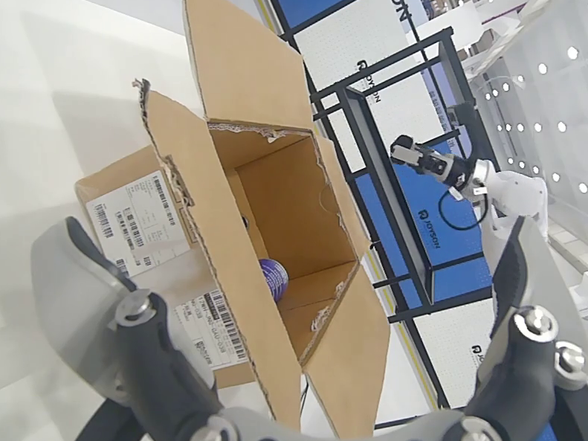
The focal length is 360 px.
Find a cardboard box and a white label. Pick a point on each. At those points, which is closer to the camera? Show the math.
Cardboard box: at (256, 184), depth: about 61.9 cm
White label: at (137, 225), depth: about 31.7 cm
Depths: 31.7 < 61.9
Answer: white label
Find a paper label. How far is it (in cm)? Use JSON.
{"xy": [203, 318], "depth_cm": 31.5}
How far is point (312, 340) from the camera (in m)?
0.35
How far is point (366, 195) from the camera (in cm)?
336.2
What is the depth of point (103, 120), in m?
0.40
